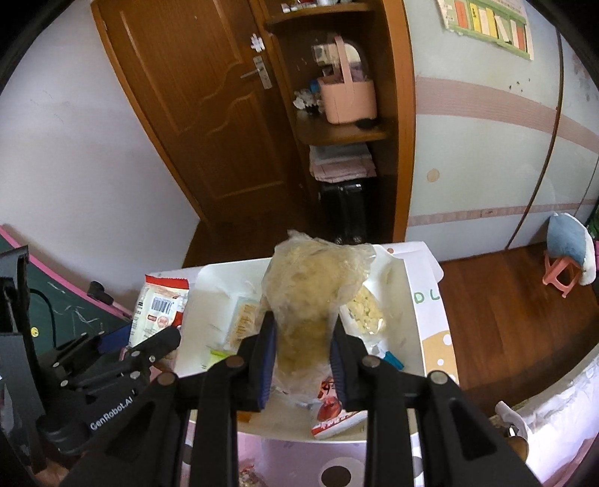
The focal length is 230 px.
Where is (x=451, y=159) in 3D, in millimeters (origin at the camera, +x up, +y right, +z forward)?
(326, 500, 586)

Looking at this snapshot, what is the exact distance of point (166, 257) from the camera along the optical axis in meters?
1.232

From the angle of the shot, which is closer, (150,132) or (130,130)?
(130,130)

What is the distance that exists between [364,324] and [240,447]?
0.875ft

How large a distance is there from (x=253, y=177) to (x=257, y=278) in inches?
46.37

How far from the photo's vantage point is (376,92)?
0.562m

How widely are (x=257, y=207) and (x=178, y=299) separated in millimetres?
1477

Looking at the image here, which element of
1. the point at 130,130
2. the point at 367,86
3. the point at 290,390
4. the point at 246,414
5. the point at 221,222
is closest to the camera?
the point at 290,390

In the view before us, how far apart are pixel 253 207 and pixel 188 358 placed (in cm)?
139.9

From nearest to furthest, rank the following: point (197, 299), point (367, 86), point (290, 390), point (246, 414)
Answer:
point (290, 390)
point (246, 414)
point (197, 299)
point (367, 86)

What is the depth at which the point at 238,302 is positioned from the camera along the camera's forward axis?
0.401 meters

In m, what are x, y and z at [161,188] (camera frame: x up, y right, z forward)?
(0.436, -0.878, 1.207)

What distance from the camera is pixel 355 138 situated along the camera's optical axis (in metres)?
0.618

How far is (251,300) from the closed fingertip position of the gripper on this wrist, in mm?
285

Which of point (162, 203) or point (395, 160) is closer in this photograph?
point (395, 160)

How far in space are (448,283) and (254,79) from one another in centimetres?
142.4

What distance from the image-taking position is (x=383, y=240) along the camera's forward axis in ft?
3.393

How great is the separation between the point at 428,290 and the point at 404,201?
49.1 cm

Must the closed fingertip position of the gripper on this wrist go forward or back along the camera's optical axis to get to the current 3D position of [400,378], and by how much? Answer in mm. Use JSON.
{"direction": "back", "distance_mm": 63}

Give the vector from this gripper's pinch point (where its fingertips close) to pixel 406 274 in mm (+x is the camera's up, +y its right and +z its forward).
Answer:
(15, 134, 140)

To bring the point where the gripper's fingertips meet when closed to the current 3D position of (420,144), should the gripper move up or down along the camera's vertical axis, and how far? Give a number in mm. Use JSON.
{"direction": "up", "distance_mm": 378}

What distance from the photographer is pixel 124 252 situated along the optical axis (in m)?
0.909

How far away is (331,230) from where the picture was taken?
4.129ft

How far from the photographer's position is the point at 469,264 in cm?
99.7

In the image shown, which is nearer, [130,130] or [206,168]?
[130,130]

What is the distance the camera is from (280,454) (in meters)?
0.234

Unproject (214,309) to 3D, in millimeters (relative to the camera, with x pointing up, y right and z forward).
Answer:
(-89, -149, 372)
